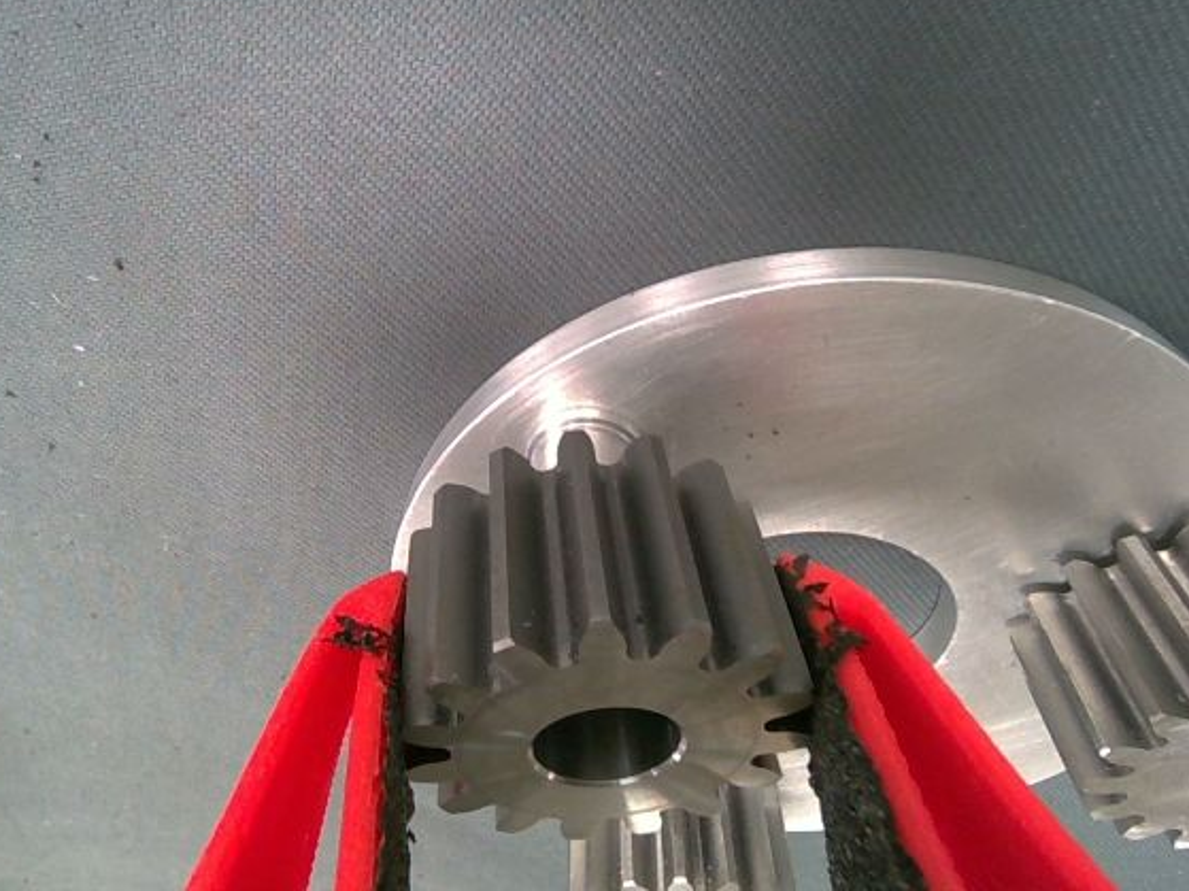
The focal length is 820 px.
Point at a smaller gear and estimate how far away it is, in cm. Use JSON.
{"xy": [1107, 641], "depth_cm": 12.0}
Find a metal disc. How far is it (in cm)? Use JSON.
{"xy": [962, 411], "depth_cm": 11.0}
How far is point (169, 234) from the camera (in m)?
0.110
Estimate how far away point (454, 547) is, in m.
0.086
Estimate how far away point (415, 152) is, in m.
0.102
